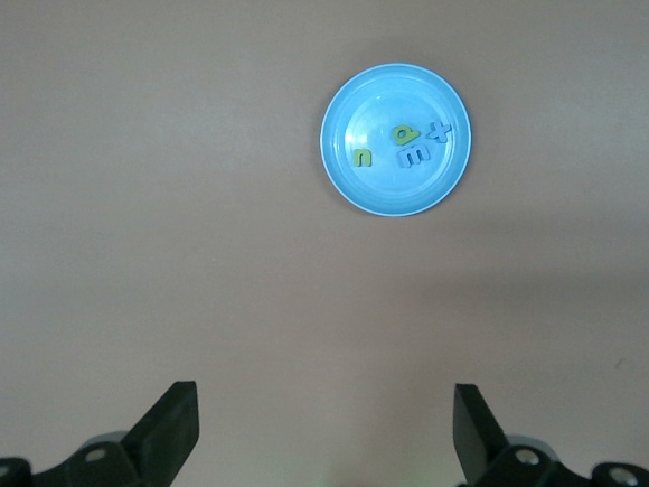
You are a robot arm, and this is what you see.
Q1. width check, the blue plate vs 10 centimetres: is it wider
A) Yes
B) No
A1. A)

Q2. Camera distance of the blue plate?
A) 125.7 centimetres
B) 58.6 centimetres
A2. B)

